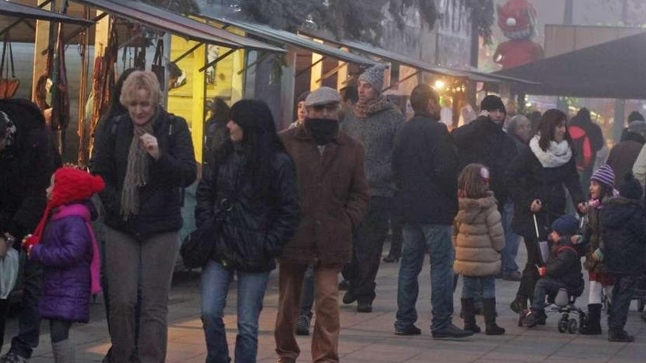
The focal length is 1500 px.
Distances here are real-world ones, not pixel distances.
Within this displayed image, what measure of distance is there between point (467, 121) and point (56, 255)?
50.0 ft

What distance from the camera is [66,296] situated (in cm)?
802

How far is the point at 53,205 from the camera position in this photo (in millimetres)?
8140

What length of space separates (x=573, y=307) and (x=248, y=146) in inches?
171

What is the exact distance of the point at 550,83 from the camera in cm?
2297

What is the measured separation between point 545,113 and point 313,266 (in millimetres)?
4174

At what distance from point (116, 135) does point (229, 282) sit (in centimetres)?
97

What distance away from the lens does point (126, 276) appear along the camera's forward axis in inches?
304

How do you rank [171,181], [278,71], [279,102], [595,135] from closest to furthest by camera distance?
1. [171,181]
2. [278,71]
3. [279,102]
4. [595,135]

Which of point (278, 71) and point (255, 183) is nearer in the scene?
point (255, 183)

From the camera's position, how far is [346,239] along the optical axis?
8852mm

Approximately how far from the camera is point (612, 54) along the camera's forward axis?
22883mm

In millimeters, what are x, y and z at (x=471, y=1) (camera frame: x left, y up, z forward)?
(-2857, 3460, 28777)

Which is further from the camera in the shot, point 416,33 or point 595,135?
point 416,33

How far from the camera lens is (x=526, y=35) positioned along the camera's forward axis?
40405 mm

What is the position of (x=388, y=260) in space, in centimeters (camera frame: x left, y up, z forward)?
(-75, -91, 1717)

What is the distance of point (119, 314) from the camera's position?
7.80 metres

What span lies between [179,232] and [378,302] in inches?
208

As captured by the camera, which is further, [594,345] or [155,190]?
[594,345]

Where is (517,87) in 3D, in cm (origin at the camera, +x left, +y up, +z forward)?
(-323, 157, 2492)

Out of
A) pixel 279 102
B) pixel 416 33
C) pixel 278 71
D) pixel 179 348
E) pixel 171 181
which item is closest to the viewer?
pixel 171 181

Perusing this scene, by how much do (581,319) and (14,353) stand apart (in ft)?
15.2

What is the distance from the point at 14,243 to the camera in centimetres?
865
